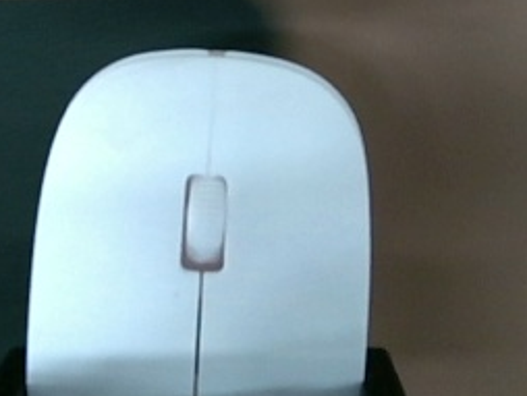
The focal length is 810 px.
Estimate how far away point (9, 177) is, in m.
0.203
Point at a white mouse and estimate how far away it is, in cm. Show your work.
Pixel: (202, 283)
Edge pixels: (30, 310), (366, 310)
Span in pixels = 366 - 30 = 336 px
Actual span: about 5.9 cm
Depth = focal length * actual span / span in pixels = 810 * 5.9 / 336 = 14.2 cm
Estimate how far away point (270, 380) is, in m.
0.139
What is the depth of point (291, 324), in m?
0.140
